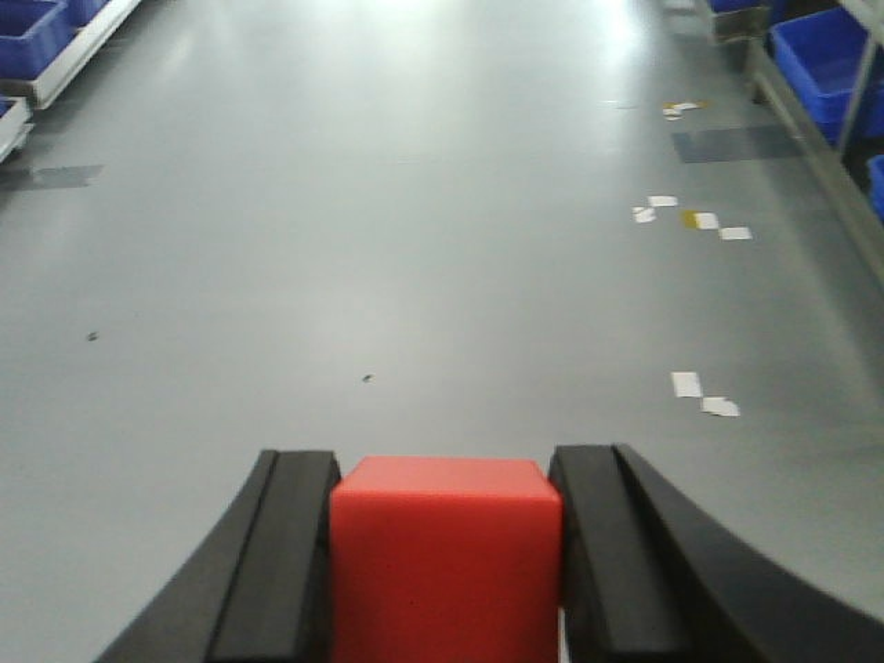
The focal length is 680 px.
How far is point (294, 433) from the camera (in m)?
1.369
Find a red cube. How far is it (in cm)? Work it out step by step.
Location: (446, 544)
Edges: (332, 560), (560, 560)
Apparent span = 560 - 332 = 228 px
Physical span ~ 3.4 cm
Distance from the camera = focal length * physical span / apparent span = 680 * 3.4 / 228 = 10.1 cm
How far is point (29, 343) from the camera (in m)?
1.683
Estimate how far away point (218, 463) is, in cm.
133.5
